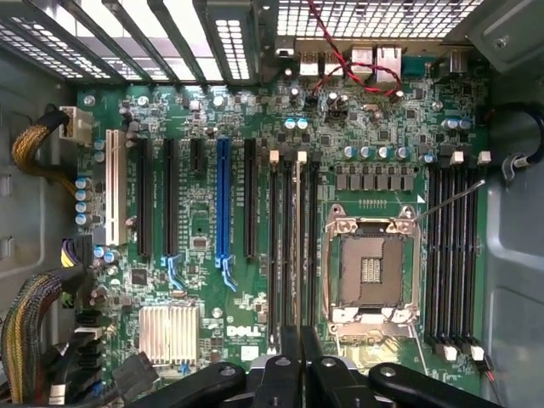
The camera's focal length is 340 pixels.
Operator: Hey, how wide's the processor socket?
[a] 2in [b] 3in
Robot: [b]
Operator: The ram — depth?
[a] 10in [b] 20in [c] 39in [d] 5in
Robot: [a]
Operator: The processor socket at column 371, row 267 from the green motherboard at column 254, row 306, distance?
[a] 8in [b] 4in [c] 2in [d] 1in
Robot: [b]
